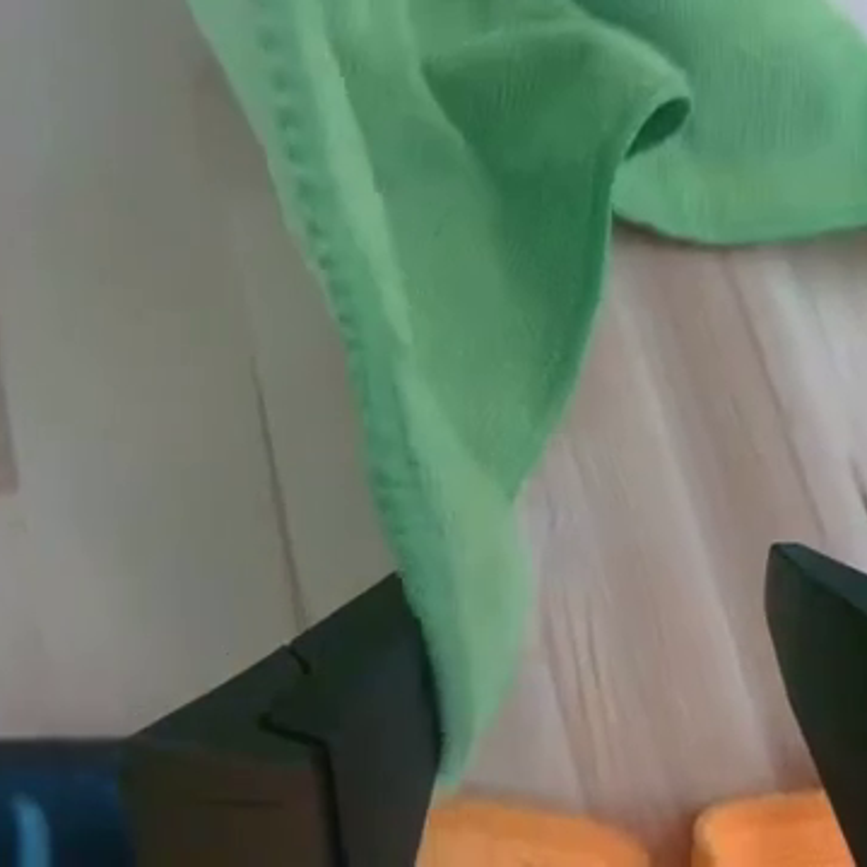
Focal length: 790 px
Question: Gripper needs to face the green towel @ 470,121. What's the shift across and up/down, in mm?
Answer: 26 mm to the left, 60 mm up.

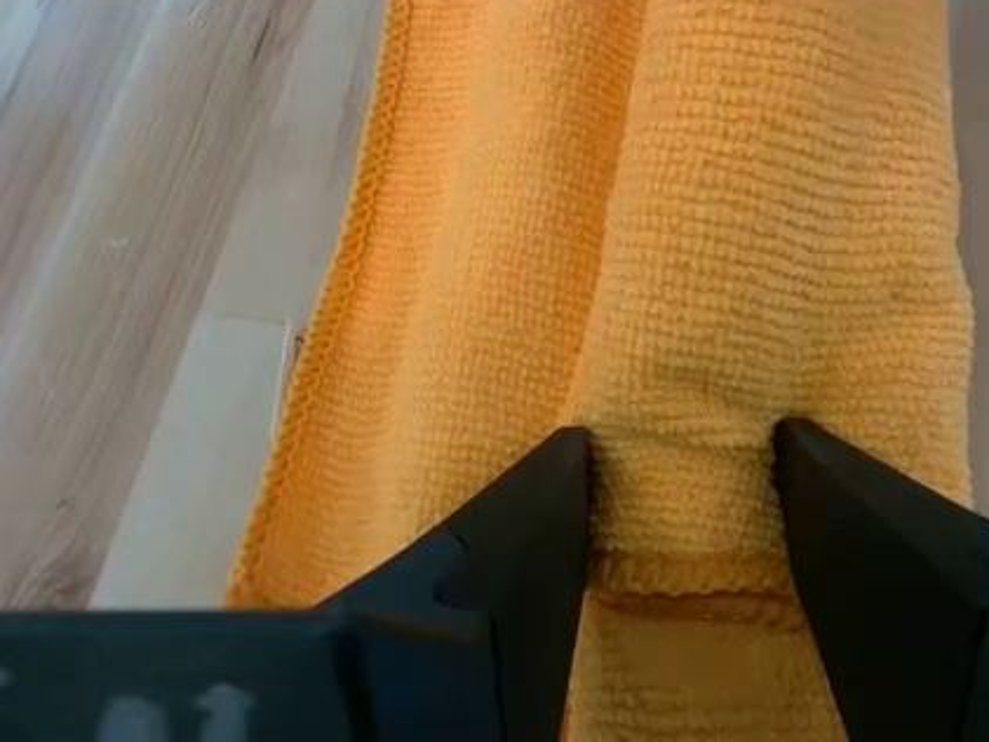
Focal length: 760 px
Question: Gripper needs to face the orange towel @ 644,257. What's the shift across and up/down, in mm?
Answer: 5 mm to the left, 29 mm up.

